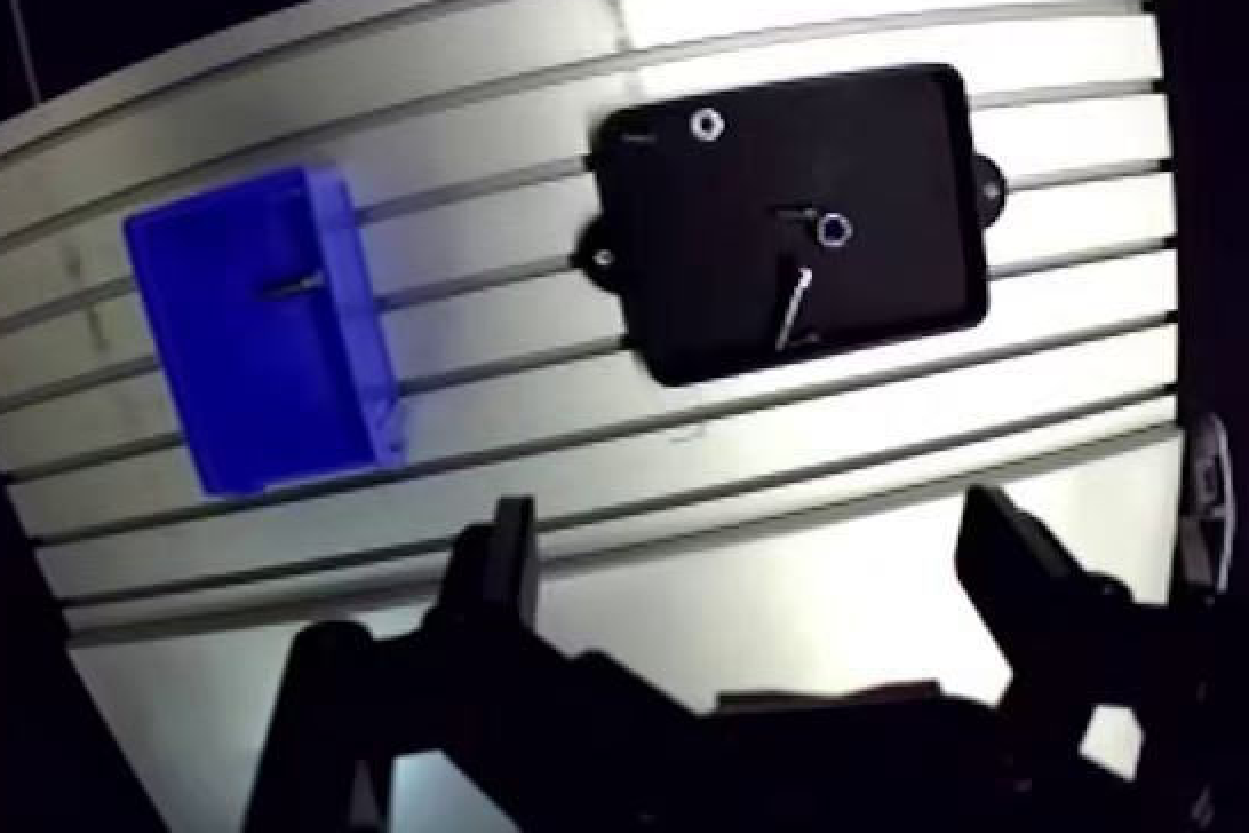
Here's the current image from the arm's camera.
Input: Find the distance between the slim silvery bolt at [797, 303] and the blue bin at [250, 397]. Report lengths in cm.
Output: 31.4cm
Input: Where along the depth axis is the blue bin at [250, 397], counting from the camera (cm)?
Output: Close to 48.5cm.
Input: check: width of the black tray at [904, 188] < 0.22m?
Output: Yes
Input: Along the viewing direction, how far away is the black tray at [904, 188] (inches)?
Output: Looks like 17.8in.
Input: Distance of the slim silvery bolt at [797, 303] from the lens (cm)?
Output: Looks like 46.2cm.
